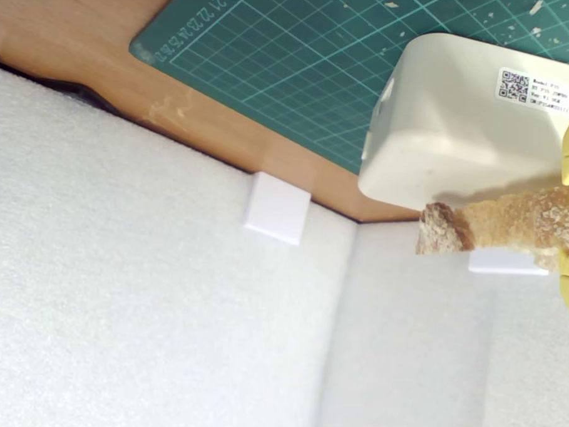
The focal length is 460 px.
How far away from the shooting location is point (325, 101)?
0.342 metres

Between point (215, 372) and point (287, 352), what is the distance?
0.308 ft

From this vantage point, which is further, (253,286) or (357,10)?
(253,286)

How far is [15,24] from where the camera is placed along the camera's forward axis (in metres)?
0.364

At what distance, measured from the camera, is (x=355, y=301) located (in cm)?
58.1

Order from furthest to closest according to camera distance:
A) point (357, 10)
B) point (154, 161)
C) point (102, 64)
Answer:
point (154, 161)
point (102, 64)
point (357, 10)

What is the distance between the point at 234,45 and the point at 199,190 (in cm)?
23.4

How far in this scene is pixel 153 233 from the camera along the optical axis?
485 millimetres

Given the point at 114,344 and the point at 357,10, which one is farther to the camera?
the point at 114,344

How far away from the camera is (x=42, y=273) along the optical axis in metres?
0.431

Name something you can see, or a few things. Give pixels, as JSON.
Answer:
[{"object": "bread", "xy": [554, 221]}]

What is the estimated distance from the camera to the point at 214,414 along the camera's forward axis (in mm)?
505

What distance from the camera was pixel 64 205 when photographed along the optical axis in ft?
1.458

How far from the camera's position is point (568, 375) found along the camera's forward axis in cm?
36.1

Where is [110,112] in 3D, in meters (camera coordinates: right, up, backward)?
(-0.173, 0.100, -0.473)

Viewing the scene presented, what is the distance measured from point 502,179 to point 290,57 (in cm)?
15.2

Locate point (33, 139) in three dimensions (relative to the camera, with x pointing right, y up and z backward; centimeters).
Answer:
(-22.8, 6.7, -43.6)

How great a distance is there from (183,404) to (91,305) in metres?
0.142
